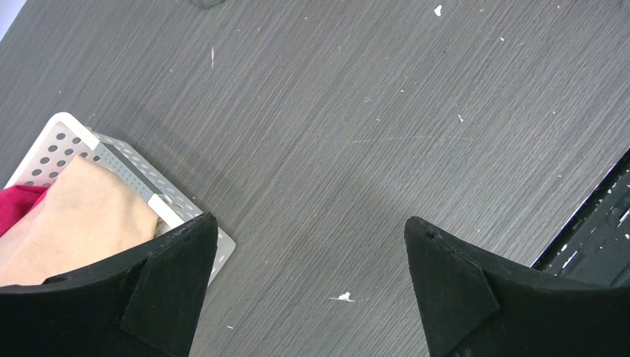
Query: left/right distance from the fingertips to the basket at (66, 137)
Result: left 246 millimetres
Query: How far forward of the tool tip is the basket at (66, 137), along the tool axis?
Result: ~155 millimetres
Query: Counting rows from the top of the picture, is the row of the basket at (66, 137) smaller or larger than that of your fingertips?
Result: smaller
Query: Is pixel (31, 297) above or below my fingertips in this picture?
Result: below
